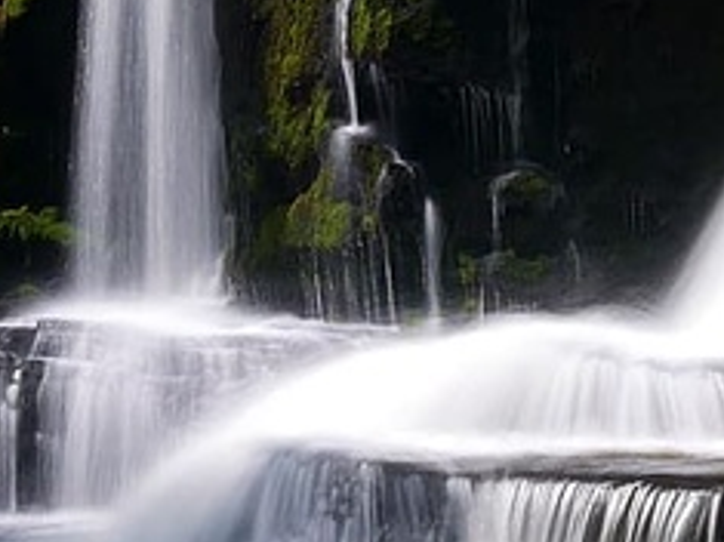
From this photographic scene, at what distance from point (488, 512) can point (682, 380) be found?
166 cm

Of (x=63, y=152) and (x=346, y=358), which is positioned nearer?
(x=346, y=358)

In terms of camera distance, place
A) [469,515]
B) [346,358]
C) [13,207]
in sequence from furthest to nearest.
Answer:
[13,207]
[346,358]
[469,515]

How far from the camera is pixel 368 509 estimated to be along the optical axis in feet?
37.7

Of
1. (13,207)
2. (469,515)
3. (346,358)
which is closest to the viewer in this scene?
(469,515)

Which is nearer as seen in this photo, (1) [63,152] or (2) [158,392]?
(2) [158,392]

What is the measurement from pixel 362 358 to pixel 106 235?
368 cm

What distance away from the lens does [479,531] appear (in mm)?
11080

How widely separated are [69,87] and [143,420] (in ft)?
13.9

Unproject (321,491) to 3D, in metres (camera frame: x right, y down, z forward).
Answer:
(-0.19, 1.05, 11.78)

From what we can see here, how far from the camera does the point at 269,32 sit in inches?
666

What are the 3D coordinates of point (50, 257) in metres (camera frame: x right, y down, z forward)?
(-2.15, -0.10, 17.15)

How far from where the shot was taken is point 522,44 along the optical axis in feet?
52.7

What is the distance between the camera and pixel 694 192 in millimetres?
16058

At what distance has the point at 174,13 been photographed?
17192mm

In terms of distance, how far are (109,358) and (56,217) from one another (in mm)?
3193

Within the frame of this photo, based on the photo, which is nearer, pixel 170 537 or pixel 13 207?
pixel 170 537

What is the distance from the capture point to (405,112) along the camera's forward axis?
16124 mm

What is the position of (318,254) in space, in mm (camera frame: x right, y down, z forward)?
(-284, -113, 16287)

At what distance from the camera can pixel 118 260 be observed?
55.8 feet

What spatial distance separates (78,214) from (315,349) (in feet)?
11.5

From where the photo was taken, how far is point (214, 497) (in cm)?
1233

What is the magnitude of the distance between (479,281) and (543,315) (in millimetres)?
533
